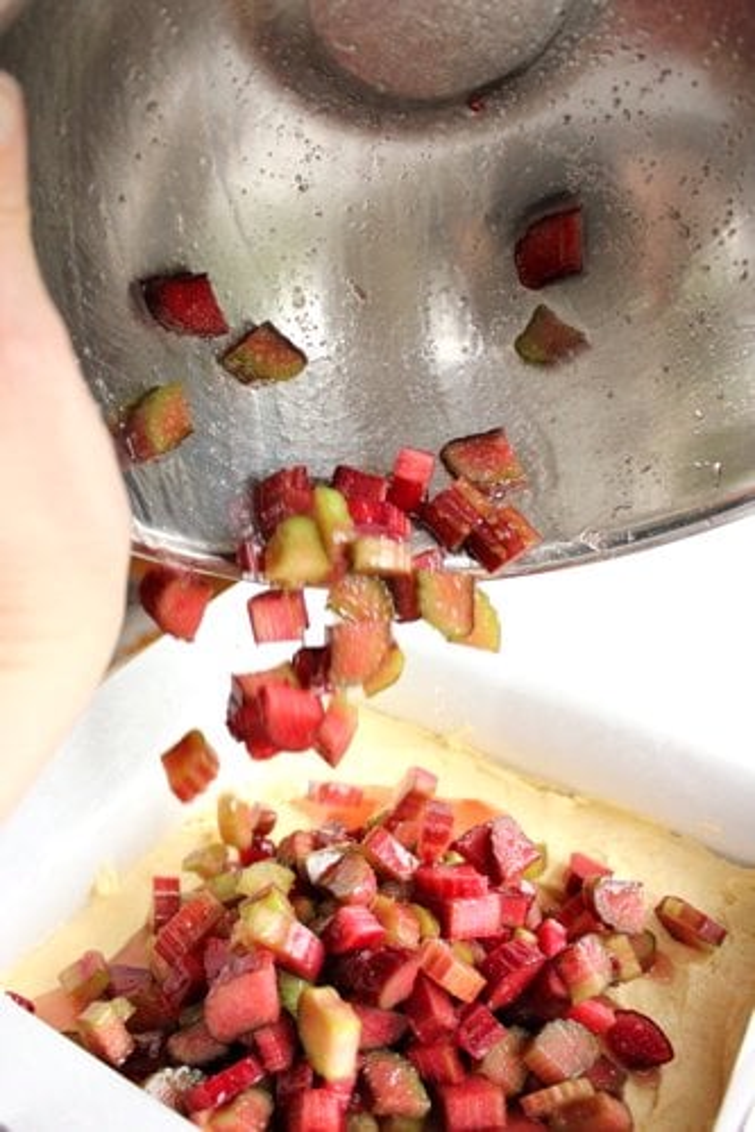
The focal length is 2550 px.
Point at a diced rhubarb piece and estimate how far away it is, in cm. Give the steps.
Position in the image: (329, 1033)
Edge pixels: (316, 987), (341, 1078)
Span in pixels = sqrt((341 - 316)**2 + (1078 - 987)**2) = 94 px
Actual span ~ 2.1 cm
Distance = focal length * actual span / span in pixels = 2550 * 2.1 / 94 = 57.0 cm
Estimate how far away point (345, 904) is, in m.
0.598
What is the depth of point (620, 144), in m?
0.476
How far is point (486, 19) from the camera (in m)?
0.447
